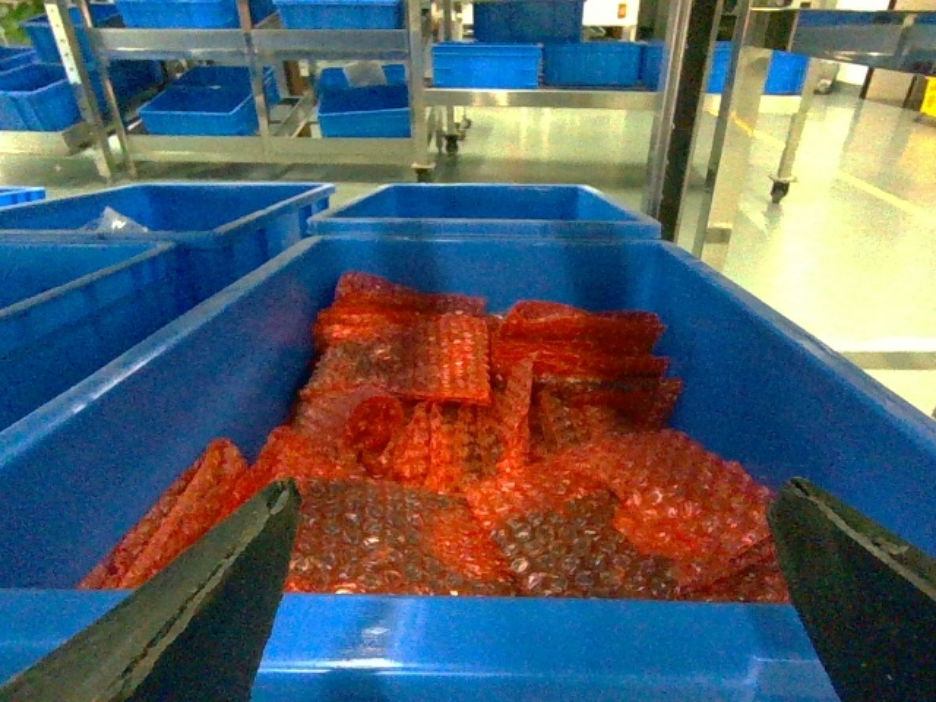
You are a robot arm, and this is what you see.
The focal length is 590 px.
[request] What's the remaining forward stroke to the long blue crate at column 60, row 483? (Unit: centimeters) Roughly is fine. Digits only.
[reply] 9
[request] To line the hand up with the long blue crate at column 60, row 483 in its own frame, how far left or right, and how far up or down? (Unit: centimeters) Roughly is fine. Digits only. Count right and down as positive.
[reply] (-16, 8)
